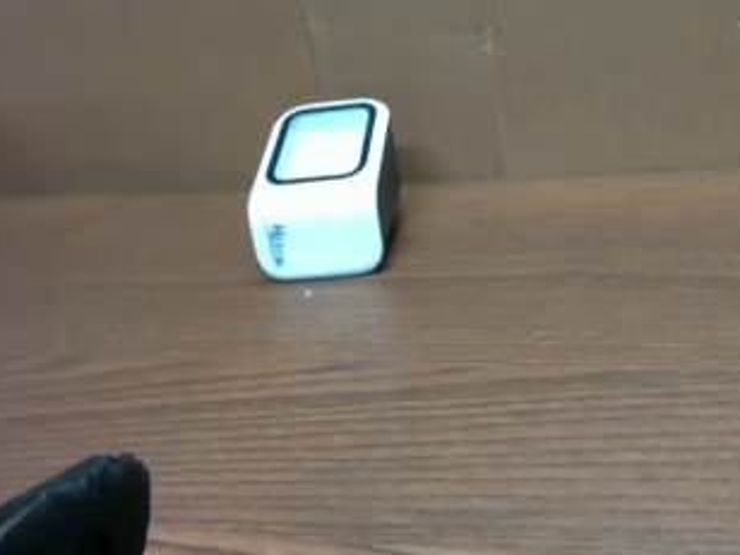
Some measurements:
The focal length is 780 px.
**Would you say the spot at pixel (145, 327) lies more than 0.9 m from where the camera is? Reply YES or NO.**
NO

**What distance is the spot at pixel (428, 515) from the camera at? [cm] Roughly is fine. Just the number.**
35

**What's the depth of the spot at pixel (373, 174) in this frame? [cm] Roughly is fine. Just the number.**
53

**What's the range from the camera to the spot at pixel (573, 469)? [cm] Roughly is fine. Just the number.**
35

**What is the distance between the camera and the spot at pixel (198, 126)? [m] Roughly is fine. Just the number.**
0.74

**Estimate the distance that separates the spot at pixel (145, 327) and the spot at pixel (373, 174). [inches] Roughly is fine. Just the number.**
7

